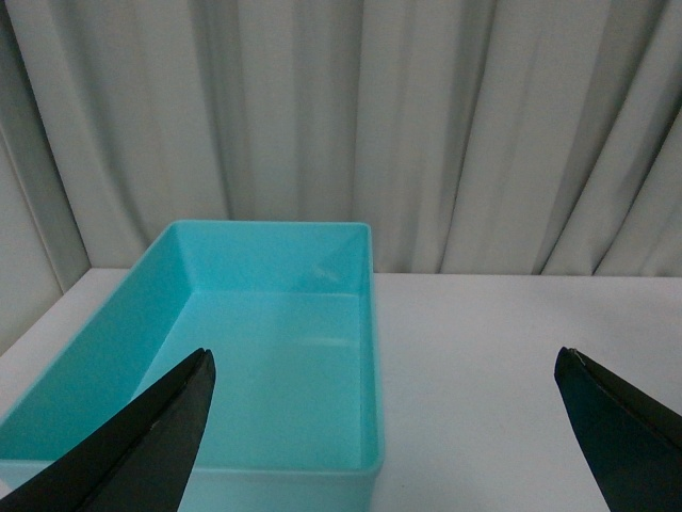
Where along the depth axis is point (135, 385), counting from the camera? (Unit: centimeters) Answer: approximately 41.6 cm
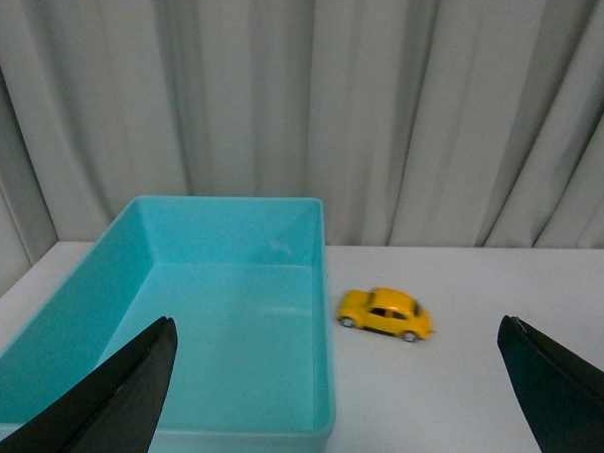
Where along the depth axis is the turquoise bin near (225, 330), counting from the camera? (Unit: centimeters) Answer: approximately 44.5 cm
